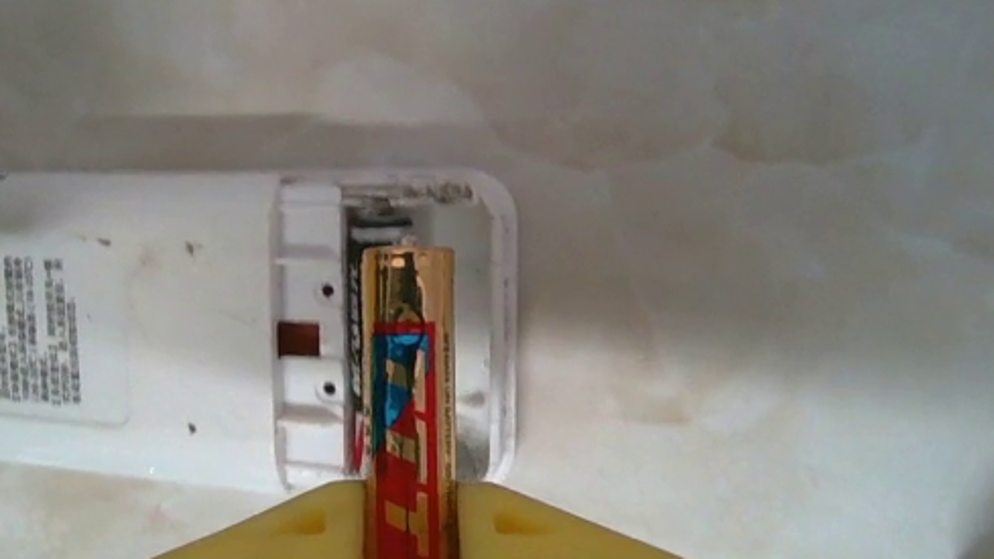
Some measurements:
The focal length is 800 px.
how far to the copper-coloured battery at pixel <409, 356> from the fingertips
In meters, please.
About 0.025m.
